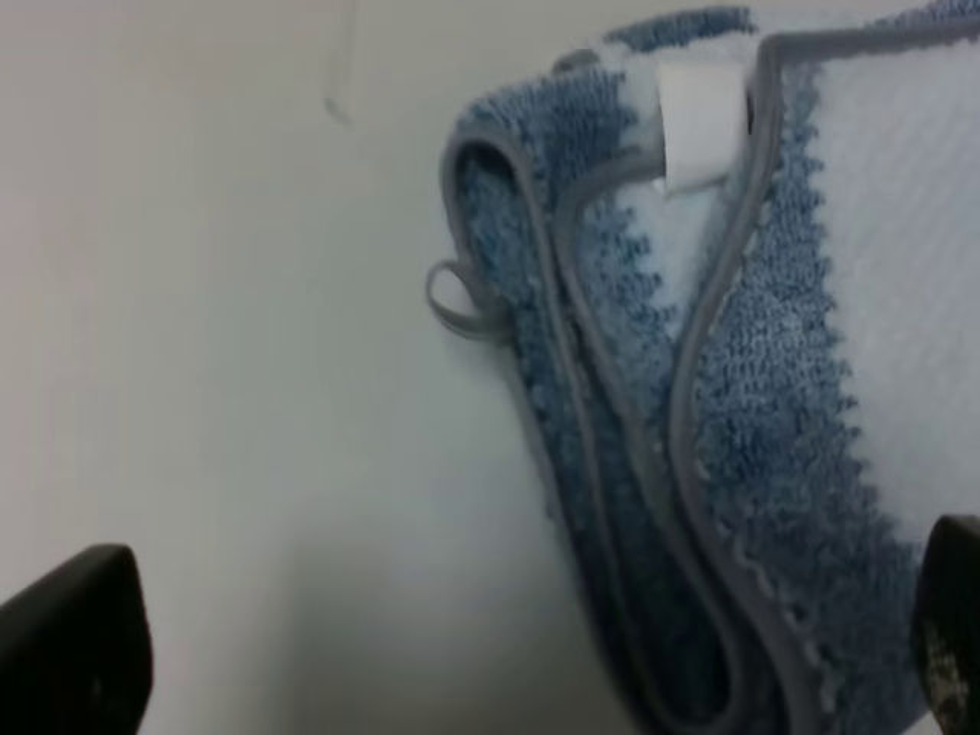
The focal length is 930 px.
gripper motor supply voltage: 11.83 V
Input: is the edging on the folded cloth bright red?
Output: No, the edging on the cloth is grey.
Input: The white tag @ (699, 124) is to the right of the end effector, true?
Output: yes
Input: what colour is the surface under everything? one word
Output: White
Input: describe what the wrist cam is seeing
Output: A folded blue and white cloth with grey edging, a small loop and a white tag lies on a pale surface, with dark gripper fingers at the bottom corners.
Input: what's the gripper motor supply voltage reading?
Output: The gripper motor supply is reading 11.83 V.
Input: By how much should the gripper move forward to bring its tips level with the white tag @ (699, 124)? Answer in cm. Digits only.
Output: 13.6
